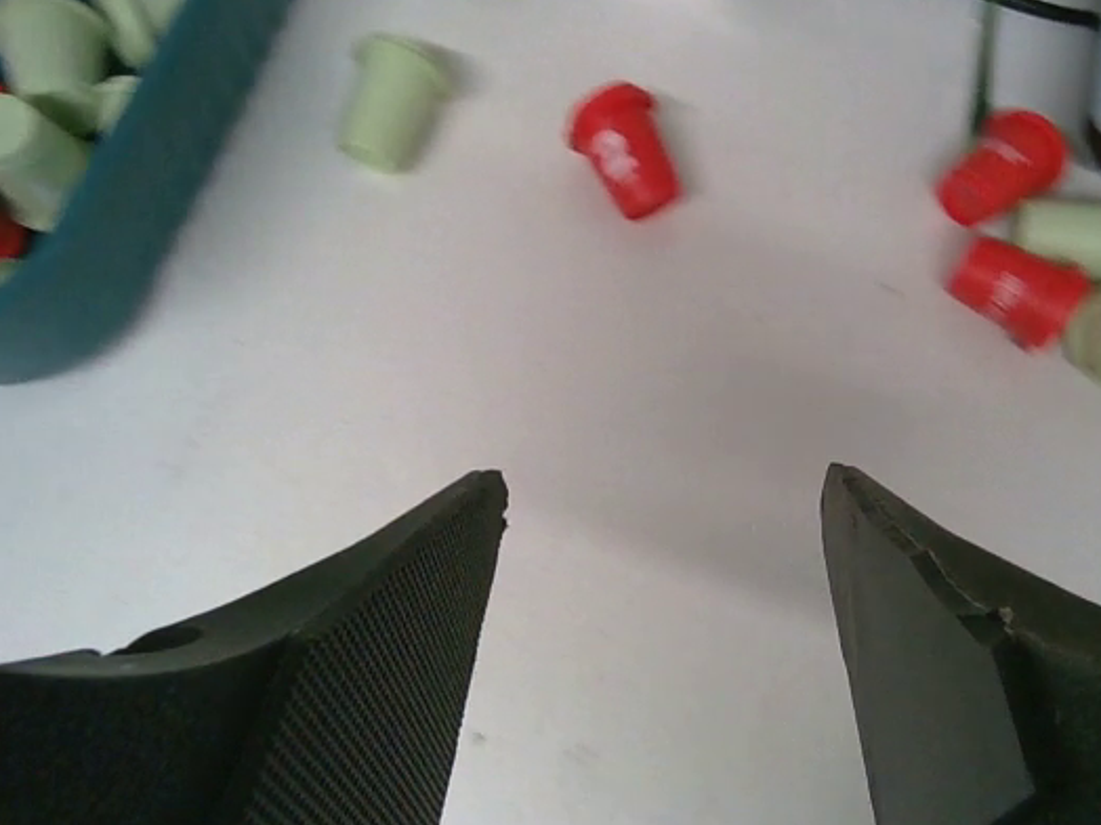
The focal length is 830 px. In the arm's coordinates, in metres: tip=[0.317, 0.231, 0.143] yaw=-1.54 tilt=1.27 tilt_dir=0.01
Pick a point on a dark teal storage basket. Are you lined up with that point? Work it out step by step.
Dark teal storage basket: pixel (80, 288)
Spot straight below the gripper: (622, 600)
Offset right in the image ≈ -0.165 m
Offset up in the image ≈ 0.082 m
Image right, in the arm's axes = (cos(yaw), sin(yaw)) = (cos(-1.54), sin(-1.54)) = (0.031, -1.000)
Image up, in the arm's axes = (-sin(yaw), cos(yaw)) = (1.000, 0.031)
Move = offset right × image right + offset up × image up = -0.165 × (0.031, -1.000) + 0.082 × (1.000, 0.031) = (0.077, 0.168) m
New position = tip + move = (0.317, 0.231) + (0.077, 0.168) = (0.394, 0.399) m
Distance to move = √(0.077² + 0.168²) = 0.185 m
Lined up (within 0.02 m)? 0.185 ≥ 0.02, so no
